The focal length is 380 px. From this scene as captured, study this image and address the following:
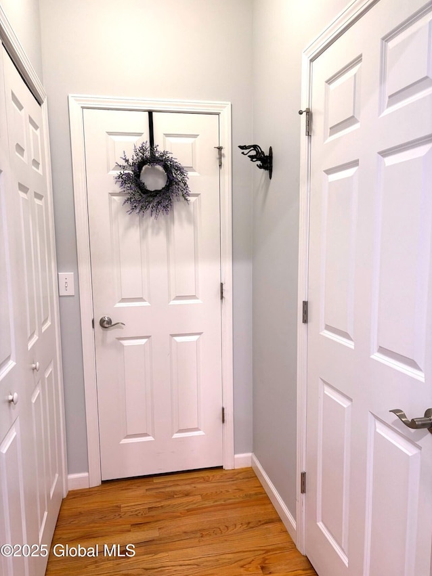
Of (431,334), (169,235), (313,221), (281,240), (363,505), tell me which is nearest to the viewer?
(431,334)

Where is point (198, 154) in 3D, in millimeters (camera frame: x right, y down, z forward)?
(-104, -774, 2184)

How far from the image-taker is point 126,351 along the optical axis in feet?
7.31

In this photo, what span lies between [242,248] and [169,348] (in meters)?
0.75

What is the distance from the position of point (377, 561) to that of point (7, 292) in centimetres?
148

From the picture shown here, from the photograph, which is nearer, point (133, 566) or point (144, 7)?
point (133, 566)

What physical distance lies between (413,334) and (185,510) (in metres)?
1.64

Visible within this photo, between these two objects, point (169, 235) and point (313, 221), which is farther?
point (169, 235)

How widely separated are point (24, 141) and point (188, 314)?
1227 millimetres

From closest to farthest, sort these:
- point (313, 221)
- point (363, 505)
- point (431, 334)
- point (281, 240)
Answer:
1. point (431, 334)
2. point (363, 505)
3. point (313, 221)
4. point (281, 240)

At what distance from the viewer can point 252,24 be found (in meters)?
2.16

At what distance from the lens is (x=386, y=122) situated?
3.58ft

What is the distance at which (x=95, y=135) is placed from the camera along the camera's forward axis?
2061 millimetres

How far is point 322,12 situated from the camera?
1411 millimetres

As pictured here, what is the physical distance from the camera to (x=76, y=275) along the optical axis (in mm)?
2119

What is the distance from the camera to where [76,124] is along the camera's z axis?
202 centimetres

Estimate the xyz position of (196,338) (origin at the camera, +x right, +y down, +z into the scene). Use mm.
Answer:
(-122, 308, 2311)

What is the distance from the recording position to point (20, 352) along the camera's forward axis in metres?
1.37

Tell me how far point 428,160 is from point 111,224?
5.34 feet

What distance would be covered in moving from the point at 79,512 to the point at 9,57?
7.10 feet

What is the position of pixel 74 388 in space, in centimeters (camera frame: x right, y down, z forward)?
(-82, 59, 218)

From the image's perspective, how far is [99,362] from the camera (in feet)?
7.22
